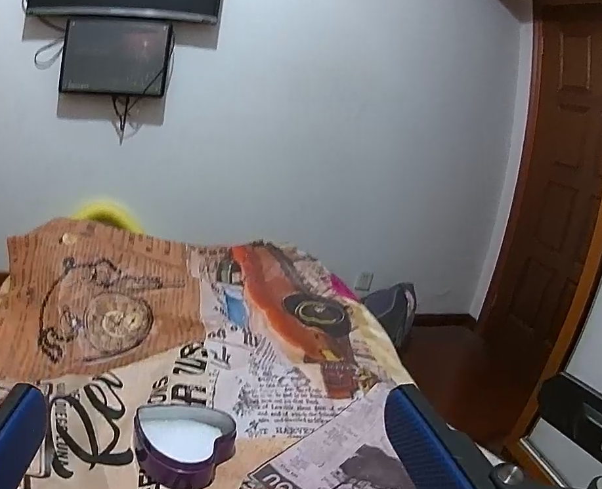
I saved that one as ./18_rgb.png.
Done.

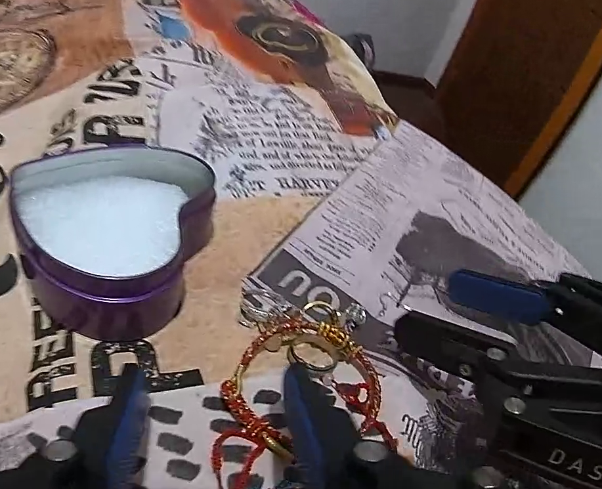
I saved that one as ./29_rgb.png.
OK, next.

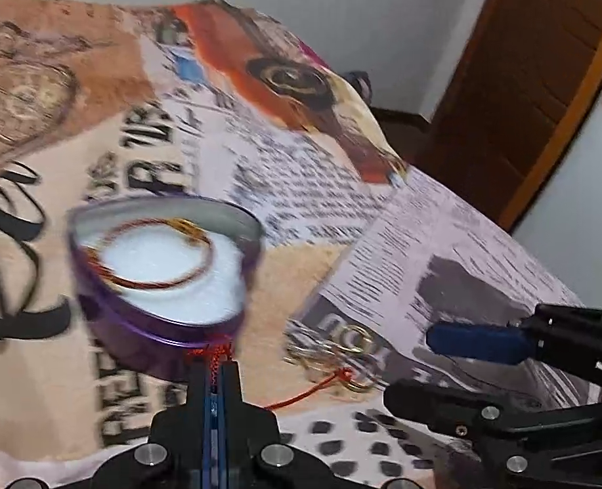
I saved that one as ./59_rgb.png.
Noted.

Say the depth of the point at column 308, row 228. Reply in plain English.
0.27 m or so.
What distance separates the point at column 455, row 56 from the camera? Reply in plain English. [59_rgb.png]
Somewhere near 1.93 m.
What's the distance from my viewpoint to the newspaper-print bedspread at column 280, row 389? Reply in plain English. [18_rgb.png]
The newspaper-print bedspread at column 280, row 389 sits about 0.48 m away.
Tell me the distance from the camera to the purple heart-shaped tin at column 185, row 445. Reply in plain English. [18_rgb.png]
It's about 0.32 m away.
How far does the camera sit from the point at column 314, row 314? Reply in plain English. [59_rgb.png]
That's 0.22 m.
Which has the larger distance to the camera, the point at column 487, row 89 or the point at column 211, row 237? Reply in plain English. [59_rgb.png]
Probably the point at column 487, row 89.
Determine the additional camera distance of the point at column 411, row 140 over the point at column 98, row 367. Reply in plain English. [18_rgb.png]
Something like 1.28 m.
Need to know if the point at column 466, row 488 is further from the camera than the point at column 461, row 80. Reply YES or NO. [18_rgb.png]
NO.
